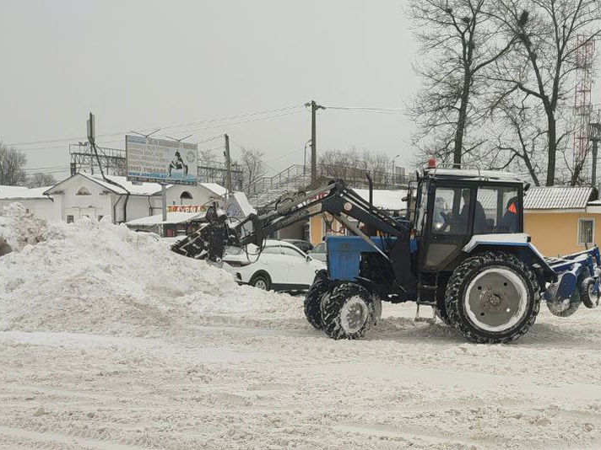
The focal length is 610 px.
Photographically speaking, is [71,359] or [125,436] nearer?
[125,436]

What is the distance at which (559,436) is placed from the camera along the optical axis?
475 cm

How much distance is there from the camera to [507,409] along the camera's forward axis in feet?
17.4

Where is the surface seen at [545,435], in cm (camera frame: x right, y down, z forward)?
(191, 164, 477)

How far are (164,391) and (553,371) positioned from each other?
4188 millimetres

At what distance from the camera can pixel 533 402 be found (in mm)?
5517

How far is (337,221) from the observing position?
30.1 feet

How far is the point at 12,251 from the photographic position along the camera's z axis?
11.6 meters

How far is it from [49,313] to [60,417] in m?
4.29

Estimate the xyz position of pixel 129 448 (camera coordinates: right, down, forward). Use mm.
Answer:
(-1284, 1684, 4562)

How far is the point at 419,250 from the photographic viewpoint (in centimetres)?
883

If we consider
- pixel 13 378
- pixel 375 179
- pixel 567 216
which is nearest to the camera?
pixel 13 378

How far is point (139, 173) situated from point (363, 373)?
34.0 m

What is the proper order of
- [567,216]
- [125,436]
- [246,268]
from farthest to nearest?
[567,216], [246,268], [125,436]

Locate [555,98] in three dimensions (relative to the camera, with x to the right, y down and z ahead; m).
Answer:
(12.77, -6.36, 30.59)

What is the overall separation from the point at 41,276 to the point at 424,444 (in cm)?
751

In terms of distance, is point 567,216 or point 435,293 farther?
point 567,216

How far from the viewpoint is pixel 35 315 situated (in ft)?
29.8

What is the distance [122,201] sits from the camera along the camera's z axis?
47.3 metres

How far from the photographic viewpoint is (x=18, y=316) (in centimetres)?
914

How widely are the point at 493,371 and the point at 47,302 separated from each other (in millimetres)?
6580

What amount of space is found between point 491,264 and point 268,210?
347 centimetres

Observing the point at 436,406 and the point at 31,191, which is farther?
the point at 31,191
